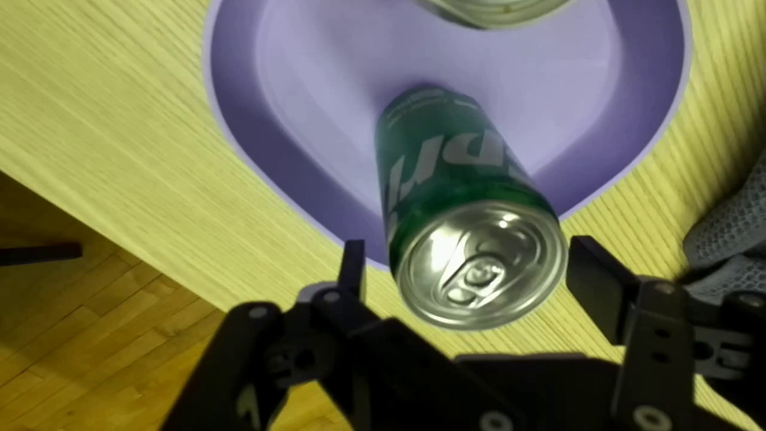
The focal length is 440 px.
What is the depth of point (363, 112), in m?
0.222
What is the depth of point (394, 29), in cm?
20.2
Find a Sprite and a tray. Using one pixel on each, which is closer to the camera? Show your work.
Sprite: pixel (467, 209), depth ≈ 12.8 cm
Tray: pixel (322, 78), depth ≈ 21.2 cm
Comparison: 12.8 < 21.2
Answer: Sprite
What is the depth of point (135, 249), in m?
0.264
